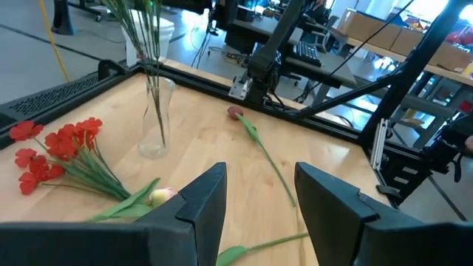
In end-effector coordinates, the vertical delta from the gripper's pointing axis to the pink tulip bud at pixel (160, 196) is 147 millimetres down.
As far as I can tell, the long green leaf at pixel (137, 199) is 334 millimetres from the camera.
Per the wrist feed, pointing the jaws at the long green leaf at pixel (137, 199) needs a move down.
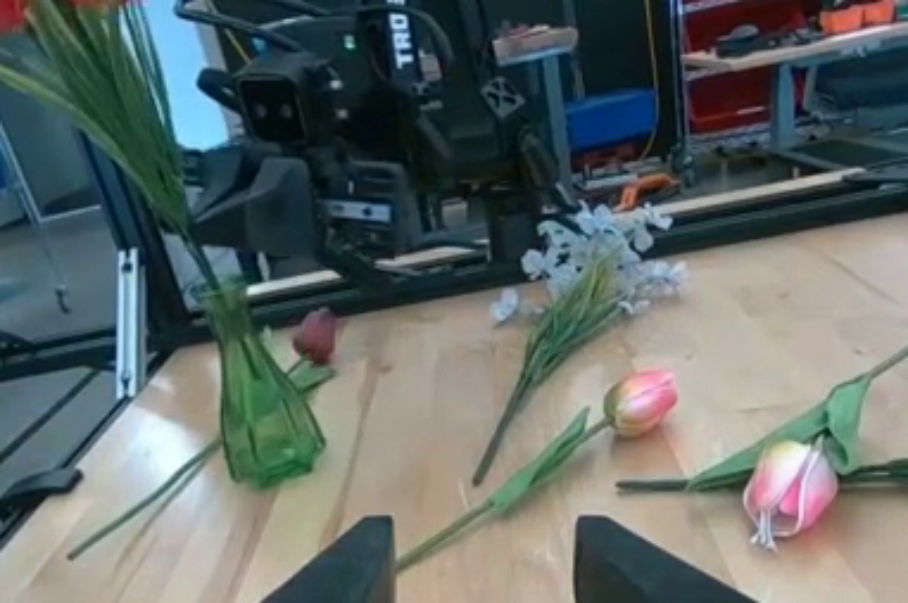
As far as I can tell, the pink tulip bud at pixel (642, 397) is 431 millimetres from the camera.
